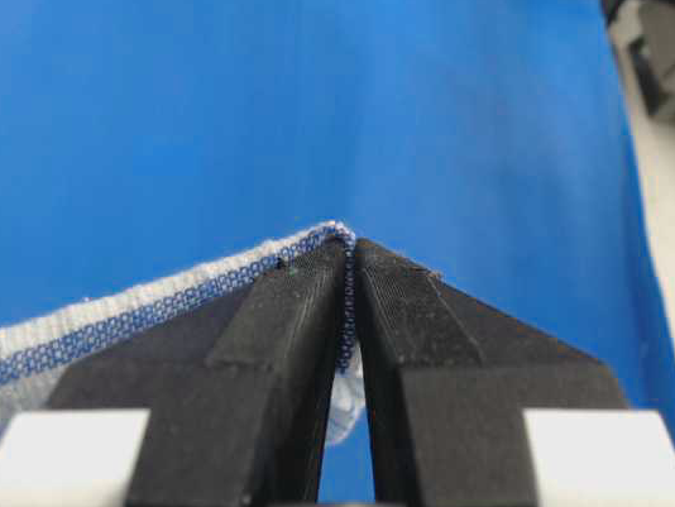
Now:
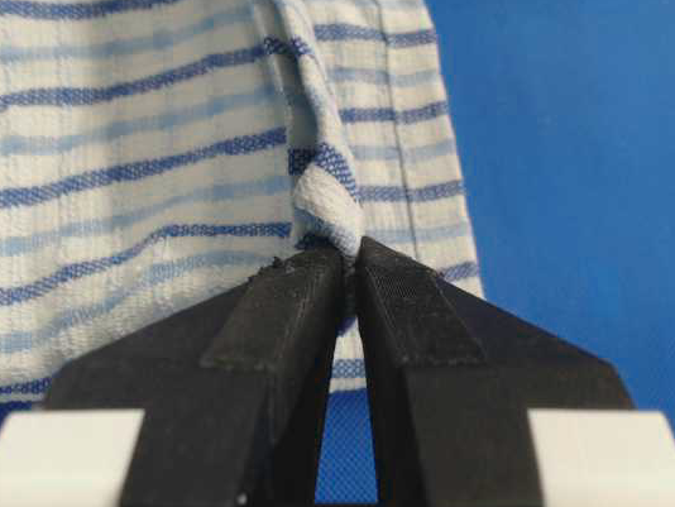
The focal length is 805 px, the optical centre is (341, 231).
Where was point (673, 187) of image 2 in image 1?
out of view
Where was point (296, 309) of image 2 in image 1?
on the gripper
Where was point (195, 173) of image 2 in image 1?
out of view
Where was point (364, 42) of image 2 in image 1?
hidden
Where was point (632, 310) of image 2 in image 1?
out of view
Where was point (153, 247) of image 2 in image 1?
out of view
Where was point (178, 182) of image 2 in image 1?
out of view
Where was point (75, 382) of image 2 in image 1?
on the gripper
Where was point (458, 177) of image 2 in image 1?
out of view
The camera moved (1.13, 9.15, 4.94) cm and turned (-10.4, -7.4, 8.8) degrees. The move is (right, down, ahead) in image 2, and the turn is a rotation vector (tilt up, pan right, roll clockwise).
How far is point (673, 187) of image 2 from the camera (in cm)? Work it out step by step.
Match in image 1: out of view, so can't triangulate
Estimated depth ≈ 26.2 cm
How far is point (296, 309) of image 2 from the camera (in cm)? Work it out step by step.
Match in image 1: it moves with the camera, so can't triangulate
Estimated depth ≈ 11.5 cm
